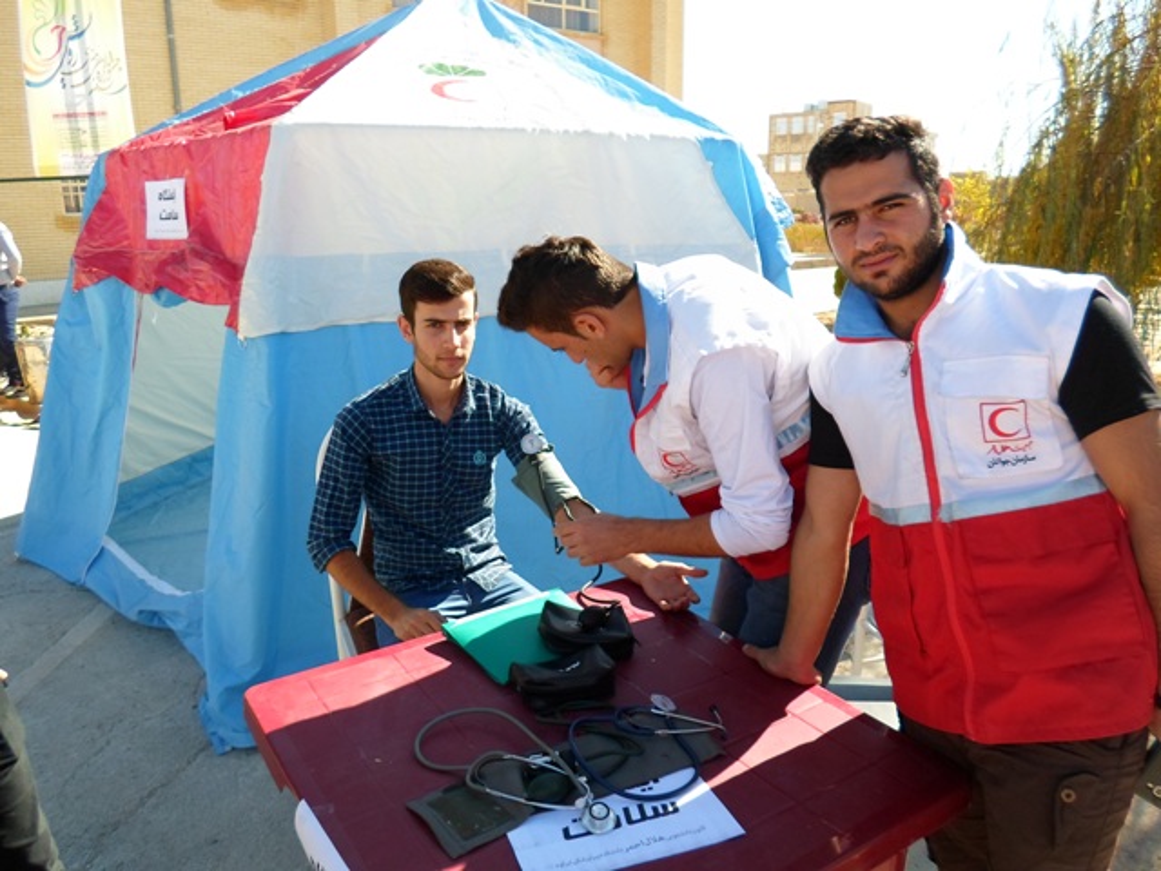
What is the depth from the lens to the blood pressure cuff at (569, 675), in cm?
131.0
